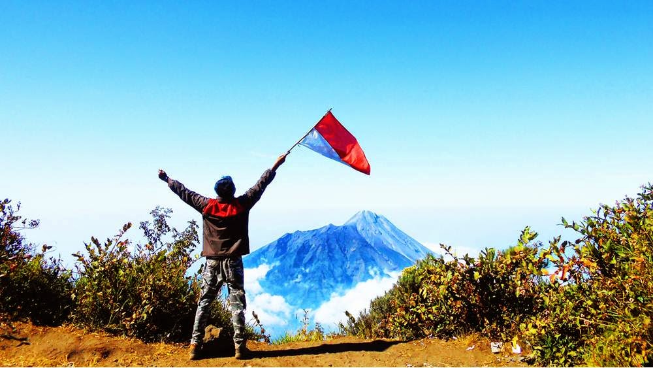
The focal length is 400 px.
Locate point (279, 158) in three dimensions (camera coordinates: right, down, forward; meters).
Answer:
(-0.76, -0.42, 6.57)

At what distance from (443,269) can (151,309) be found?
188 inches

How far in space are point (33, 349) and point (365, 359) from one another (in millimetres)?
4762

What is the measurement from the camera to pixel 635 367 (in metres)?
4.30

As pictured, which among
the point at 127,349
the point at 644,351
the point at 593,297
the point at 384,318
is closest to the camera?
the point at 644,351

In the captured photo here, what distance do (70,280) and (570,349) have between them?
8.14 metres

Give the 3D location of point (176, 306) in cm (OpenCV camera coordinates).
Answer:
(-255, 209, 686)

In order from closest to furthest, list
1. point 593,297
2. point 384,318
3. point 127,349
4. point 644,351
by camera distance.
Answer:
point 644,351 < point 593,297 < point 127,349 < point 384,318

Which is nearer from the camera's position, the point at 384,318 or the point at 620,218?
the point at 620,218

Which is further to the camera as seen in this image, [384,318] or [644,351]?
[384,318]

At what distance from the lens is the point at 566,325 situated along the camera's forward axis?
5359 mm

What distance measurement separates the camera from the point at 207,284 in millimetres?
6195

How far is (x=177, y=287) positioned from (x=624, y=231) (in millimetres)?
6853

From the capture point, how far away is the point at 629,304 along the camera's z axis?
4.49 metres

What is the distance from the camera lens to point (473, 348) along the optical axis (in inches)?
250

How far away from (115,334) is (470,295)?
5.79 metres

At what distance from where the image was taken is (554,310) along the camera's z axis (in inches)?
218

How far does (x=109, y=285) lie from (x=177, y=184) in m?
2.01

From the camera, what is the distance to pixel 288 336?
793cm

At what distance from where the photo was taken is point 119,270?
6723 millimetres

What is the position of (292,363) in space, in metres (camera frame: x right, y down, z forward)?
(-0.50, 2.64, 5.91)

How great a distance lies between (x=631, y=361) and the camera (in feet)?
14.3
